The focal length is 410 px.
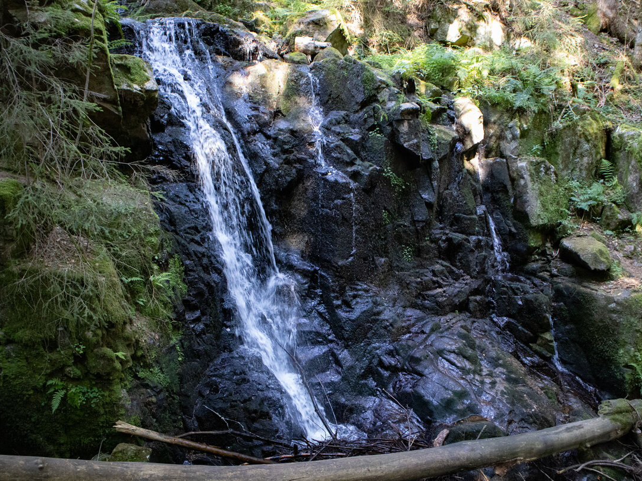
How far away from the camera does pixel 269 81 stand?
8.34 m

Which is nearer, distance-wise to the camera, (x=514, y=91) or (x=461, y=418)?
(x=461, y=418)

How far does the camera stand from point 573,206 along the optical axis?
29.1ft

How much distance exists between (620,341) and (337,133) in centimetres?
626

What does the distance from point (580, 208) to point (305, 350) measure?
6.86 metres

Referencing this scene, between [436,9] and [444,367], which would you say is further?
[436,9]

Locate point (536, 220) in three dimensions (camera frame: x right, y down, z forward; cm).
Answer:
(467, -45, 857)

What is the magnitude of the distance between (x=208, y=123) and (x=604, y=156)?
9086mm

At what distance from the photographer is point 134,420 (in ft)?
13.6

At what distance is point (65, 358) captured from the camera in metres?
3.96

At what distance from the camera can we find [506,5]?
39.1 ft

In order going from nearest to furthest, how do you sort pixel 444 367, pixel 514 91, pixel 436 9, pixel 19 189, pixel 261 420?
pixel 19 189 < pixel 261 420 < pixel 444 367 < pixel 514 91 < pixel 436 9

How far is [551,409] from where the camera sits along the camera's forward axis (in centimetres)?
598

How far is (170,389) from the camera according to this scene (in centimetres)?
496

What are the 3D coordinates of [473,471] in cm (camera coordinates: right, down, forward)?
(167, 252, 438)

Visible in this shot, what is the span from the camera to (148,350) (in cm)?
481

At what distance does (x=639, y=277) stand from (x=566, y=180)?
2864mm

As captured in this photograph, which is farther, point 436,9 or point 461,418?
point 436,9

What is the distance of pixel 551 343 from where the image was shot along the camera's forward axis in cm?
748

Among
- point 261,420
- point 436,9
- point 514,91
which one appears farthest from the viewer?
point 436,9

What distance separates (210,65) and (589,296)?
8.59 metres

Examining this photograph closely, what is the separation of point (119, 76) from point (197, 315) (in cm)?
338

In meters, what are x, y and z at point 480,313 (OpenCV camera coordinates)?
(3.21, 1.47, 8.05)
